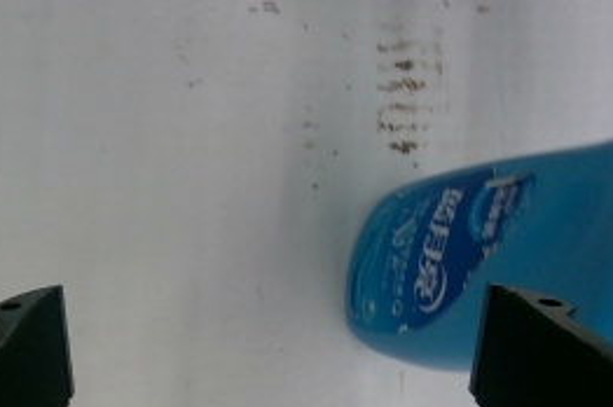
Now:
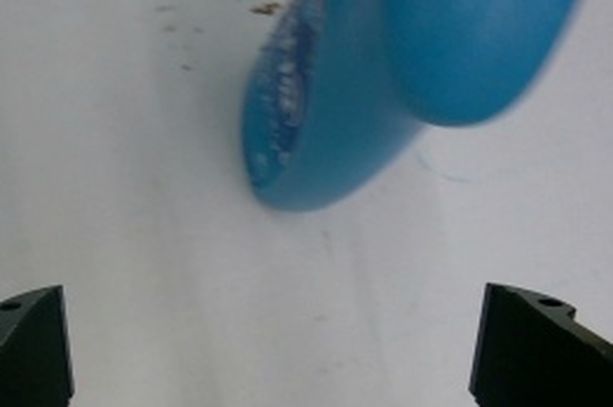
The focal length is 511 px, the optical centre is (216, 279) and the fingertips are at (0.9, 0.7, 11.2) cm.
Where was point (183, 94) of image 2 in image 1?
[305, 211]
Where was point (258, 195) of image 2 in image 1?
[354, 328]
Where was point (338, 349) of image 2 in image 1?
out of view
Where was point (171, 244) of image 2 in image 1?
[259, 352]
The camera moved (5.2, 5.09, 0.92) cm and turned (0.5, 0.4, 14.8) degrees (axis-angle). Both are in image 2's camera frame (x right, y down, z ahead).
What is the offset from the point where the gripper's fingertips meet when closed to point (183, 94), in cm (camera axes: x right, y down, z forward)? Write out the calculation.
Match in image 1: (305, 211)
Lens distortion: small
With the camera's turn undone = (305, 211) rotated by (-0.5, -0.4, -14.8) degrees = (282, 196)
Shift in y = 196 - 94 = 102 px
Pixels from centre = 196 - 279 = -83 px
Depth = (focal length · move down - pixels from centre · move ahead) / shift = (511 · 5.09 - (-83) · 0.92) / 102 = (2600.99 - (-76.36)) / 102 = 2677.35 / 102 = 26.2 cm
Right of the camera = (x - centre x) · depth / focal length = (183 - 216) · 26.2 / 511 = -1.7 cm
Down from the camera = (y - centre y) · depth / focal length = (94 - 279) · 26.2 / 511 = -9.5 cm
From the fingertips = (right, down, depth) - fingertips = (-1.7, -9.5, 26.2) - (0.9, 0.7, 11.2) = (-2.6, -10.2, 15.0) cm
Would the fingertips close on that exact spot? no
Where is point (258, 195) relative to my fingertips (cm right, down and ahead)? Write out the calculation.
Match in image 1: (354, 328)
Lens distortion: small
With the camera's turn undone = (354, 328) rotated by (-0.5, -0.4, -14.8) degrees = (359, 296)
Shift in x = 359 - 258 = 101 px
Pixels from centre = 359 - 216 = 143 px
Depth = (focal length · move right - pixels from centre · move ahead) / shift = (511 · 5.2 - 143 · 0.92) / 101 = (2657.2 - 131.56) / 101 = 2525.64 / 101 = 25.0 cm
Right of the camera = (x - centre x) · depth / focal length = (258 - 216) · 25.0 / 511 = 2.1 cm
Down from the camera = (y - centre y) · depth / focal length = (195 - 279) · 25.0 / 511 = -4.1 cm
From the fingertips = (right, down, depth) - fingertips = (2.1, -4.1, 25.0) - (0.9, 0.7, 11.2) = (1.2, -4.8, 13.8) cm
Would the fingertips close on that exact spot? no
